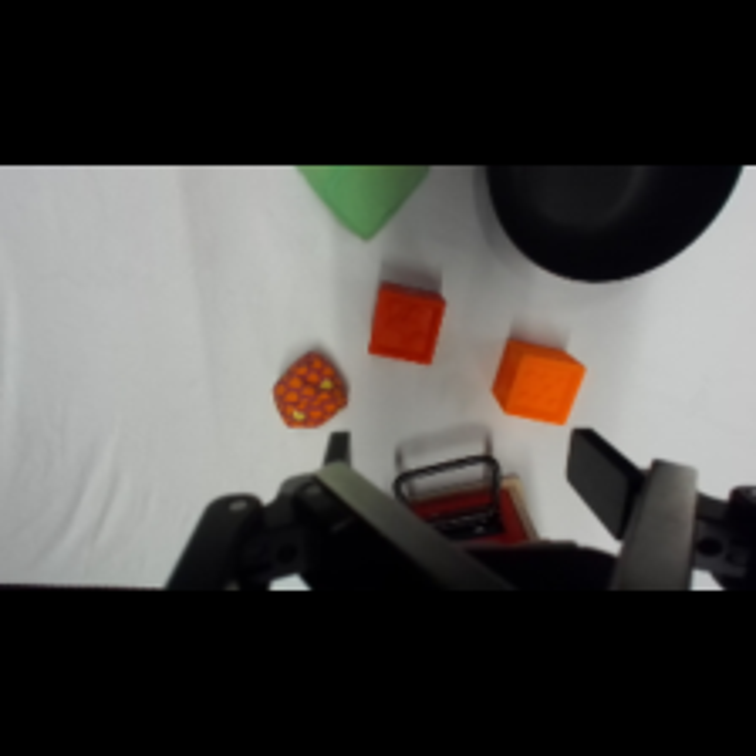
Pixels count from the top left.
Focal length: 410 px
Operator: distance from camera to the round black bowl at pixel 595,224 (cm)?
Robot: 35.0 cm
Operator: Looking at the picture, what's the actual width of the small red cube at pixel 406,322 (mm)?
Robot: 51 mm
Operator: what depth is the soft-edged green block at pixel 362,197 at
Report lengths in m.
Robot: 0.330 m
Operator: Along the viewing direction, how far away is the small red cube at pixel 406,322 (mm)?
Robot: 343 mm
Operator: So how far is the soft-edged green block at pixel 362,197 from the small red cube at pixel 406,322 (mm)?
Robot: 107 mm
